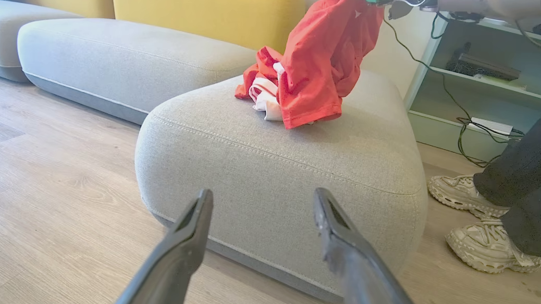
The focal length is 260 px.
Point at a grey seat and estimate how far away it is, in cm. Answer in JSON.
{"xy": [275, 167], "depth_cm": 41.8}
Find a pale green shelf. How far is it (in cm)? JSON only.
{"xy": [484, 89], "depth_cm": 131.1}
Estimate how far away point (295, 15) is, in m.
1.237
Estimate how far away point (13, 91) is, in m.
1.227
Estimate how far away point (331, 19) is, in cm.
37.9
